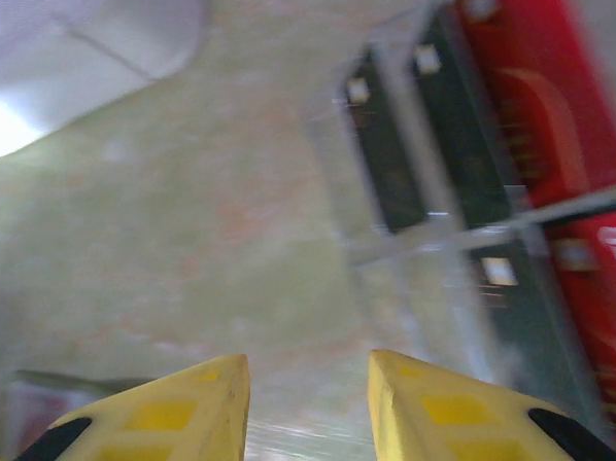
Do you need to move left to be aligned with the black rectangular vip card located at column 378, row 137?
no

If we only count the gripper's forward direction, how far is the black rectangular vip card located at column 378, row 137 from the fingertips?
about 12 centimeters

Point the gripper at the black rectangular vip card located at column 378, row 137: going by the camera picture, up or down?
up

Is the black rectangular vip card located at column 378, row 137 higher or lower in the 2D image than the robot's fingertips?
higher

